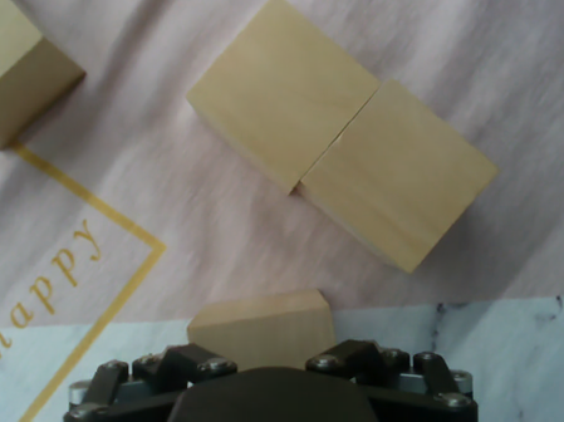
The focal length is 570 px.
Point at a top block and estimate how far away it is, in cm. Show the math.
Pixel: (282, 91)
Edge pixels: (234, 148), (328, 38)
Span in pixels = sqrt((328 - 234)**2 + (148 - 38)**2) = 145 px
Actual span ~ 6.1 cm
Depth = focal length * actual span / span in pixels = 570 * 6.1 / 145 = 24.0 cm
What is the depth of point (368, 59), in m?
0.298
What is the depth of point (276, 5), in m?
0.241
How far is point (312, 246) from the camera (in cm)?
29.1
